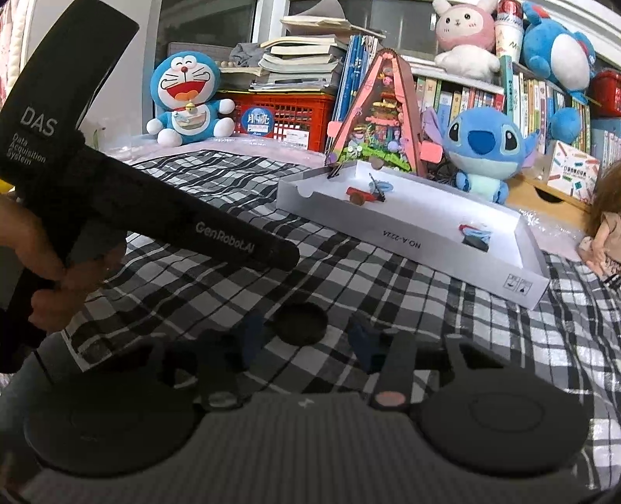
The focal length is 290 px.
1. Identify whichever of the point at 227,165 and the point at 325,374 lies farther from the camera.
the point at 227,165
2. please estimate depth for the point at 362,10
27.2 in
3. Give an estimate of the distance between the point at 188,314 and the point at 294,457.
6.0 in
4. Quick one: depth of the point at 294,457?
1.6 in
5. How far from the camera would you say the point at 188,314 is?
6.8 in
